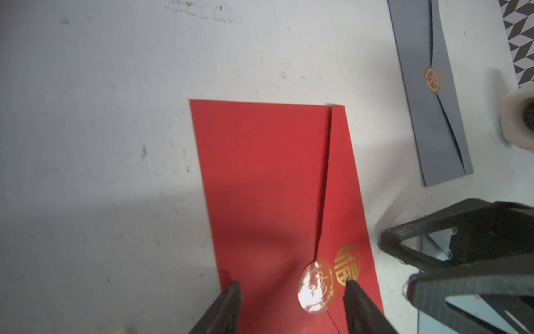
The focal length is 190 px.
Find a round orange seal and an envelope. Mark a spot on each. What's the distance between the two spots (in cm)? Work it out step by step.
Round orange seal: at (431, 75), depth ≈ 22.3 cm
Envelope: at (277, 157), depth ≈ 12.2 cm
Offset in the image plane ≈ 20.7 cm
Depth offset = 22.3 − 12.2 = 10.1 cm
Straight-line distance = √(offset in the image plane² + depth offset²) = √(20.7² + 10.1²) = 23.0 cm
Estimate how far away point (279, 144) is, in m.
0.124
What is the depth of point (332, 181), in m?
0.140
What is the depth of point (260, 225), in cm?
11.2
